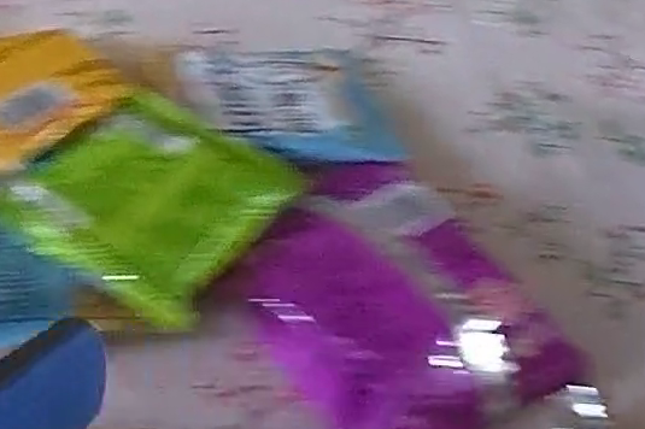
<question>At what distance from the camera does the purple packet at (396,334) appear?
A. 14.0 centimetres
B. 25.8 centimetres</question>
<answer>B</answer>
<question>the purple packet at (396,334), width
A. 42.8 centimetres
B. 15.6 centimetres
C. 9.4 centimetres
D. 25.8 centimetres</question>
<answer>C</answer>
